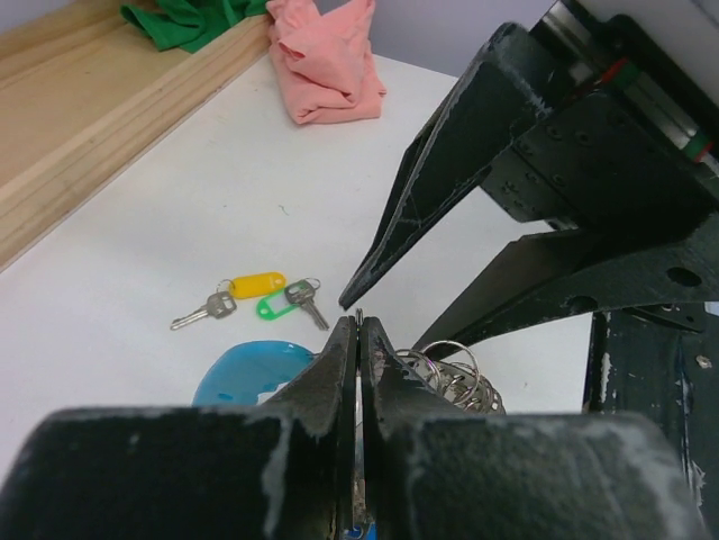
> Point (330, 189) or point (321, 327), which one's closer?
Point (321, 327) is in front.
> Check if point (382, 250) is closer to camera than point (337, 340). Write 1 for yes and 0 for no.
0
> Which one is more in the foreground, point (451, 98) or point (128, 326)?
Point (451, 98) is in front.
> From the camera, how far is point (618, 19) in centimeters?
Point (618, 19) sits about 9.6 centimeters away.
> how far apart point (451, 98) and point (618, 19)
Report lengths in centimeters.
I'd say 4.2 centimeters.
